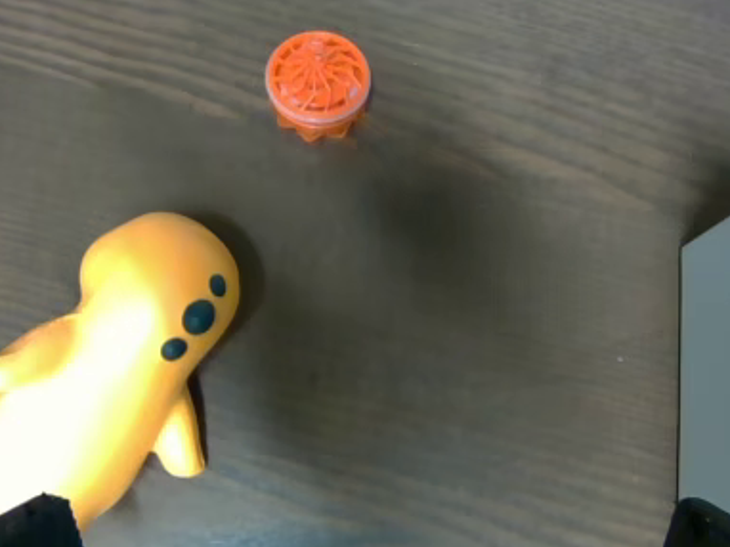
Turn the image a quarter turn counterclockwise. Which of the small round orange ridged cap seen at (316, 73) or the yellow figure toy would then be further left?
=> the small round orange ridged cap
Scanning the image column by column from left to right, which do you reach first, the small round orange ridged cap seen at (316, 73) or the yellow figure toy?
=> the yellow figure toy
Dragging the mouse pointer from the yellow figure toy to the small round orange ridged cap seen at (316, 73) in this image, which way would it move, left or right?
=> right
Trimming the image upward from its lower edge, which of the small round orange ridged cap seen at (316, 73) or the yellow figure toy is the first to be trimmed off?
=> the yellow figure toy
